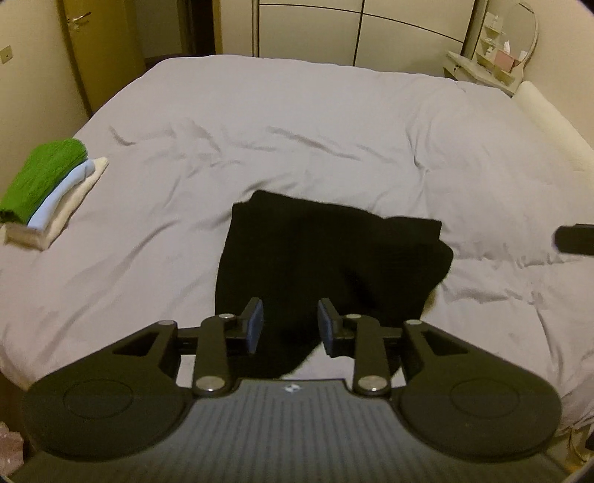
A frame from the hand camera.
what depth is point (x=372, y=113) at
839 millimeters, roughly.

So how far away from us is point (x=407, y=412) in this picture?
It's about 48 millimeters away.

Which is farther out, point (x=246, y=434) or point (x=430, y=110)?
I'd go with point (x=430, y=110).

Depth estimate for point (x=136, y=105), please.
Somewhere near 795 millimeters.

